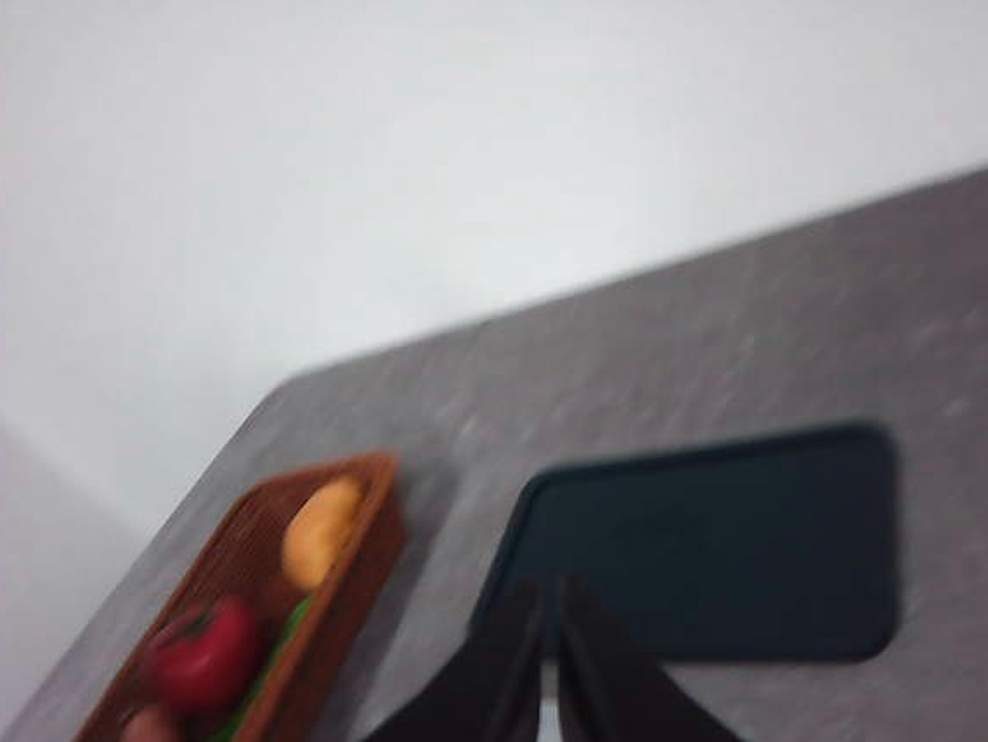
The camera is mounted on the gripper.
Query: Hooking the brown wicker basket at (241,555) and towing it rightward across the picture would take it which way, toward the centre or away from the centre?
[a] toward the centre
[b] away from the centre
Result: a
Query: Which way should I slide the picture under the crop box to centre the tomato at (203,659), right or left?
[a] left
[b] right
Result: b
